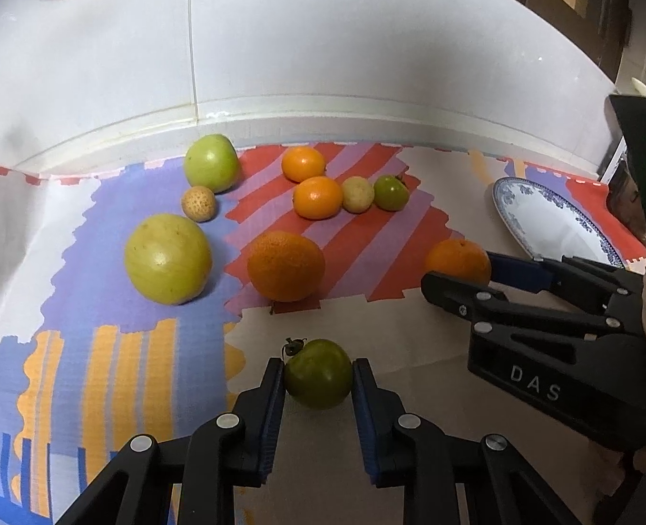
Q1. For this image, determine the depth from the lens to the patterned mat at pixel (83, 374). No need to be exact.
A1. 112 millimetres

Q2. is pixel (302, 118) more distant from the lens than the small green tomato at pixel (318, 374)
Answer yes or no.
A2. yes

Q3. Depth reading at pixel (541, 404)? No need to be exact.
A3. 64 millimetres

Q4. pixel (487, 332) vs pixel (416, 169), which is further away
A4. pixel (416, 169)

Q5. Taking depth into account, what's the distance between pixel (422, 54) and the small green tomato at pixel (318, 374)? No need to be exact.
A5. 310 millimetres

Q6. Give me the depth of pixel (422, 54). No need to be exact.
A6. 235 millimetres

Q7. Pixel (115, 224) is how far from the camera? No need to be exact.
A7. 197 millimetres

